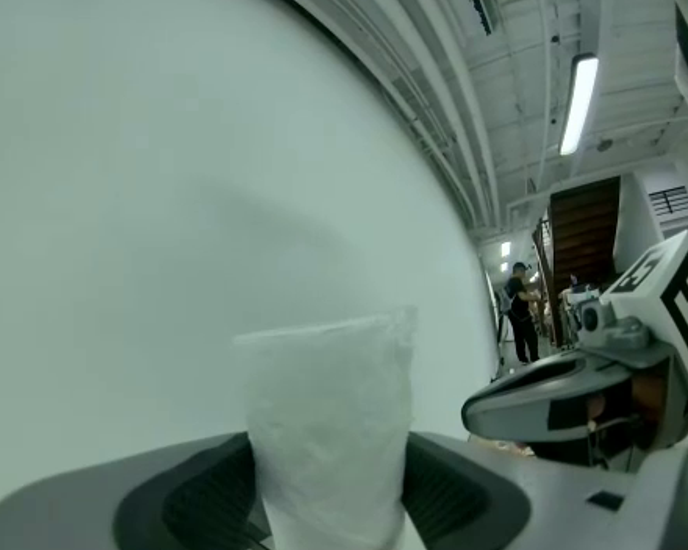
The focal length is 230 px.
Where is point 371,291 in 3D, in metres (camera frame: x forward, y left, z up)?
(0.465, -0.054, -0.032)

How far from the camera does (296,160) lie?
1.311 feet

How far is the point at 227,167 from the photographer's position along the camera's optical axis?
27.2 centimetres

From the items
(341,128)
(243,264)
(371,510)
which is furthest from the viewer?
(341,128)

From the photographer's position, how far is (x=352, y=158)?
607 mm

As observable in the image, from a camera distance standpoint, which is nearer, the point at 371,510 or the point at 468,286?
the point at 371,510

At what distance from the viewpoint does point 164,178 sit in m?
0.200

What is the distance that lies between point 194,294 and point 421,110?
1.802 m

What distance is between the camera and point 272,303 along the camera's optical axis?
10.37 inches

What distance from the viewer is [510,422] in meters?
0.109

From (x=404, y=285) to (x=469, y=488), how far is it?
60.3 centimetres

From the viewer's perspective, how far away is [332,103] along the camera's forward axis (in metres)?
0.644

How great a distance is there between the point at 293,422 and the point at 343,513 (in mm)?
40

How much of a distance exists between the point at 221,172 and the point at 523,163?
10.608 ft

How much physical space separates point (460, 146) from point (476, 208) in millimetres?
1381

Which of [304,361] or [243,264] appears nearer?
[304,361]

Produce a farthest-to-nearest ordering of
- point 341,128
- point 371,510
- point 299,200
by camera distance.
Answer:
point 341,128
point 299,200
point 371,510

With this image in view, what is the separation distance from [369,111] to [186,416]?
1.191 metres

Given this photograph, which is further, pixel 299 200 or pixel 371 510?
pixel 299 200

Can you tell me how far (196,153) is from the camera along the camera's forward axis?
0.239 meters

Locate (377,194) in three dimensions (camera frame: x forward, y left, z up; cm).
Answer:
(66.7, -9.5, 22.8)

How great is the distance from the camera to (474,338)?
60.30 inches

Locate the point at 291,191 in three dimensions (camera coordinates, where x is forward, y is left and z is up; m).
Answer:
(0.360, 0.079, 0.131)
